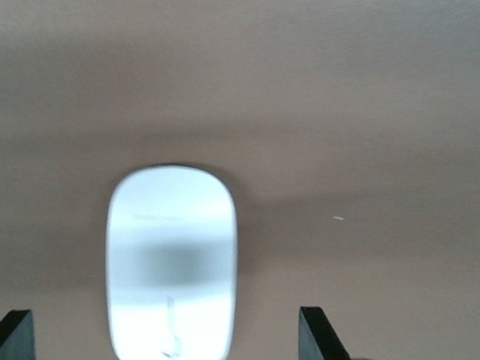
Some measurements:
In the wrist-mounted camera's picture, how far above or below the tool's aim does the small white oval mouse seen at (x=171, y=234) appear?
Up: 1.9 cm
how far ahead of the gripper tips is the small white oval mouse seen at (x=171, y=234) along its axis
4.4 cm
